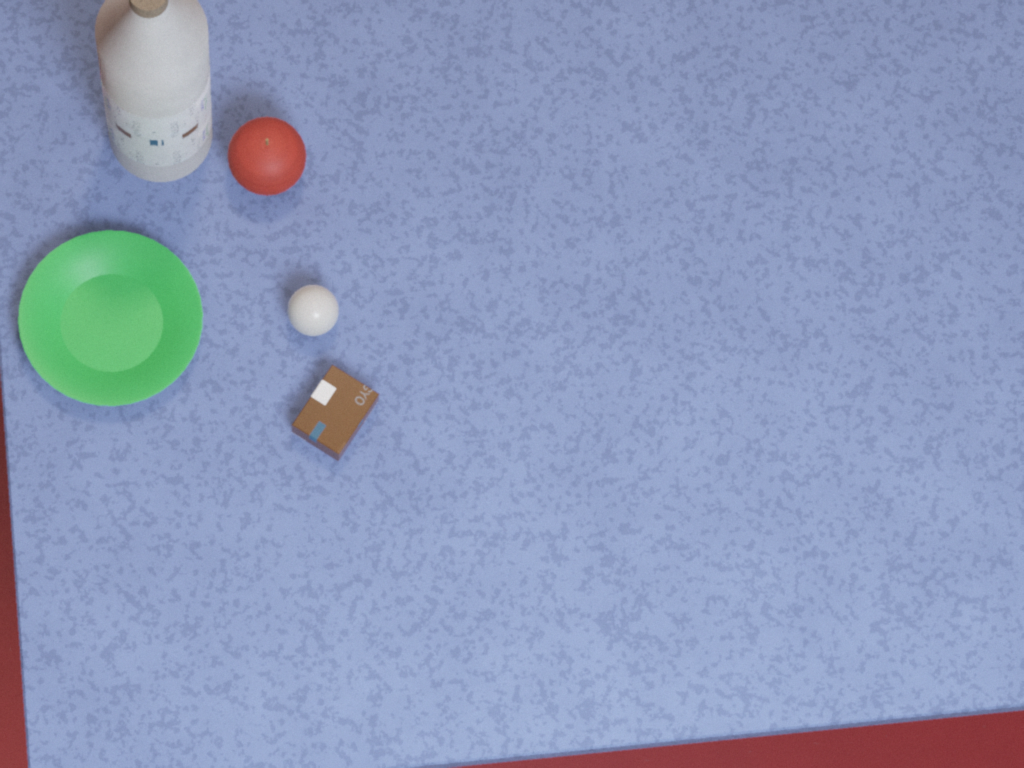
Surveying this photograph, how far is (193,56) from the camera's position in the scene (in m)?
2.324

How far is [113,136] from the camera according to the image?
2.495 m

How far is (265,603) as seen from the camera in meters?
2.458

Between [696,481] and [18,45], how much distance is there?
0.691 m

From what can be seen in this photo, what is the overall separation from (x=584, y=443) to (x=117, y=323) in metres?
0.404

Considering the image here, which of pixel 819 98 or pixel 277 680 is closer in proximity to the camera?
pixel 277 680

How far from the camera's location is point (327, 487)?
248.8cm

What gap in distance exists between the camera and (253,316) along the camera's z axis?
2521 mm

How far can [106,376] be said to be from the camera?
249.0 centimetres

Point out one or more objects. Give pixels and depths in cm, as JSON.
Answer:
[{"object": "plate", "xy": [110, 318], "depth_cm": 250.7}]

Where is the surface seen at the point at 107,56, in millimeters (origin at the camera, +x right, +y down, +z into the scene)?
(-314, -254, 2320)

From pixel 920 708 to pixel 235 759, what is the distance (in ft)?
1.859

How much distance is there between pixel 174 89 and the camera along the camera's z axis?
2.346m

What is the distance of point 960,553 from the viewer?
99.12 inches

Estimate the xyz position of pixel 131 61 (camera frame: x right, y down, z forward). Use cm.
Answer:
(-29.4, -24.9, 230.8)

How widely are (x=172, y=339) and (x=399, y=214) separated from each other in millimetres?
223
